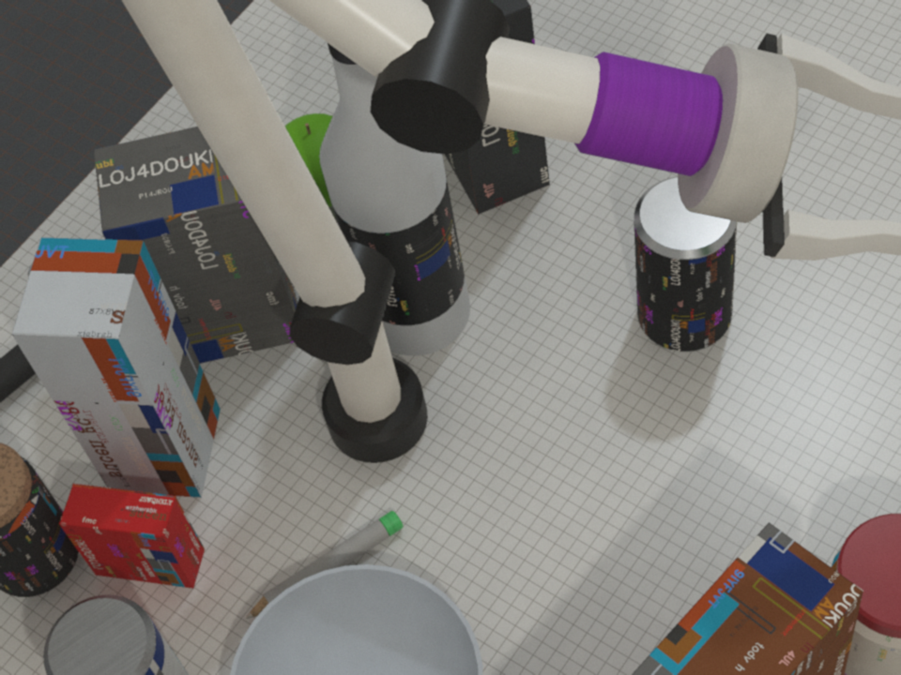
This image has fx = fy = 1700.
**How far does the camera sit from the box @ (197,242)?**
1.101 meters

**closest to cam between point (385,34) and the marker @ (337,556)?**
point (385,34)

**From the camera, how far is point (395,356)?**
1.203 meters

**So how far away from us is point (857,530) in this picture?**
0.970 meters

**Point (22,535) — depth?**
1.068 meters

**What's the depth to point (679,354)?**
1.178 meters

